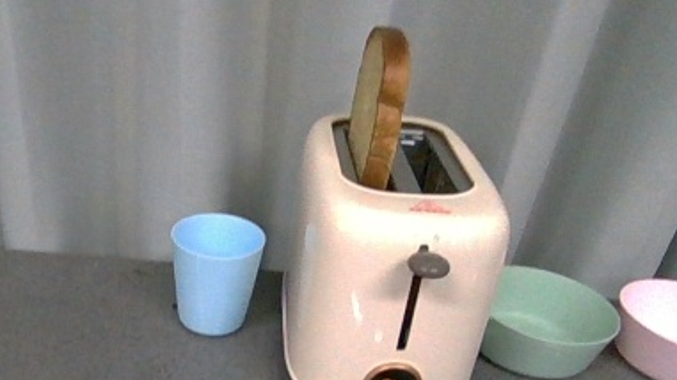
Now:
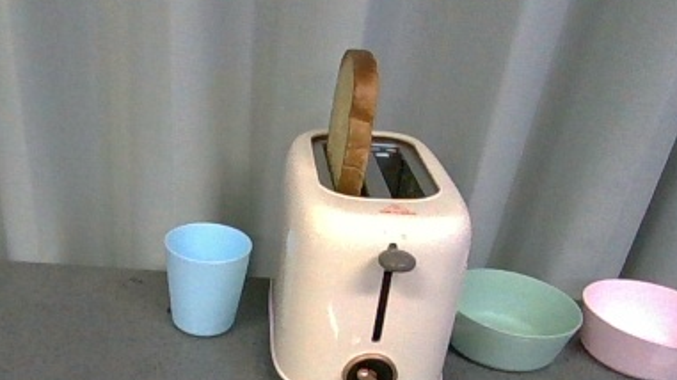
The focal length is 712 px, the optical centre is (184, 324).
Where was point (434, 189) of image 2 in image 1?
[467, 183]
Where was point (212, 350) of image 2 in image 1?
[221, 351]
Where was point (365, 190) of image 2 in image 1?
[391, 183]
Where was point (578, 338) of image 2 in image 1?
[614, 343]
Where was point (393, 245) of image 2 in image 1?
[424, 247]
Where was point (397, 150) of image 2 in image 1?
[424, 137]
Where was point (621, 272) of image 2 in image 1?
[658, 269]
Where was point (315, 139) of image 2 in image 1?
[336, 124]
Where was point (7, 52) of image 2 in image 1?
[3, 25]
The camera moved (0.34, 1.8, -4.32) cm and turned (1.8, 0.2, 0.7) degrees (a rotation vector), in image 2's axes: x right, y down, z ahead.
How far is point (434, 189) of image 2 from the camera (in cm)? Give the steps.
Match in image 1: (467, 183)
Lens distortion: small
Corrected for the turn = (467, 183) rotated by (-1.8, -0.2, -0.7) degrees = (461, 203)
Shift in x = 461 − 434 = 27 px
Pixels from centre = 461 − 184 = 277 px
Depth = (focal length × move right − pixels from centre × move ahead) ÷ shift = (712 × 0.34 − 277 × (-4.32)) ÷ 27 = (242.08 − (-1196.64)) ÷ 27 = 1438.72 ÷ 27 = 53.3 cm
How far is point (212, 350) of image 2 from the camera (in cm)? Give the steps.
Match in image 1: (221, 351)
Lens distortion: small
Corrected for the turn = (221, 351) rotated by (-1.8, -0.2, -0.7) degrees = (219, 373)
Shift in y = 373 − 350 = 23 px
Pixels from centre = 373 − 324 = 49 px
Depth = (focal length × move down − pixels from centre × move ahead) ÷ shift = (712 × 1.8 − 49 × (-4.32)) ÷ 23 = (1281.6 − (-211.68)) ÷ 23 = 1493.28 ÷ 23 = 64.9 cm
